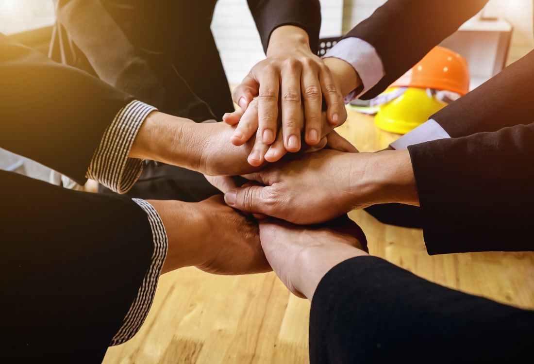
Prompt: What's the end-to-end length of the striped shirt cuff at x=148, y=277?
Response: Around 0.15 metres.

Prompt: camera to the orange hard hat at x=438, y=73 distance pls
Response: Around 1.50 metres.

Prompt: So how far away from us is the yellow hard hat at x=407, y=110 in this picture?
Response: Around 1.52 metres.

